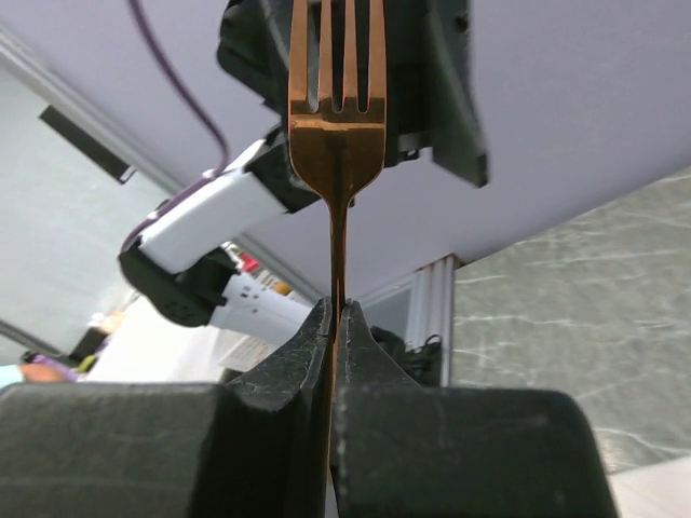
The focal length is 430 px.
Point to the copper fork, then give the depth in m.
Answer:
(334, 130), 0.119 m

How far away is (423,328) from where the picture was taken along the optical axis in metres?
0.735

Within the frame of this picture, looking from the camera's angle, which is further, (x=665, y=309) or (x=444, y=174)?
(x=444, y=174)

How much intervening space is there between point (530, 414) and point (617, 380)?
521mm

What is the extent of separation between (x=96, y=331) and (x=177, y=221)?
109.38 inches

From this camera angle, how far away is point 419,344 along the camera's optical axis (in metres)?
0.717

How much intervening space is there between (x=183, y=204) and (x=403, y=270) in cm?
52.8

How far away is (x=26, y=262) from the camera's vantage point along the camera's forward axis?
2600mm

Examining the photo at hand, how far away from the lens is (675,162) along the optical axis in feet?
1.971

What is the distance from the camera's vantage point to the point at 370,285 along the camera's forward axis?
2.996 feet

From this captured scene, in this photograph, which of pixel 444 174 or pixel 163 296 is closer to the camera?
pixel 163 296

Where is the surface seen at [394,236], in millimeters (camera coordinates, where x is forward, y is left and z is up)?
(805, -78, 38)

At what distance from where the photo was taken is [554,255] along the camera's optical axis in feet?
2.081

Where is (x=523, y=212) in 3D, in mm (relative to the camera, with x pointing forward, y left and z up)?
(710, -284, 75)

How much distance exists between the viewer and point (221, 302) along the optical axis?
0.488m

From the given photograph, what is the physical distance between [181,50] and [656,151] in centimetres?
70.4

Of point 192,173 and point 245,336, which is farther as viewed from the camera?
point 245,336

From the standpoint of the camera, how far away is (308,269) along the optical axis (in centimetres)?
91.5
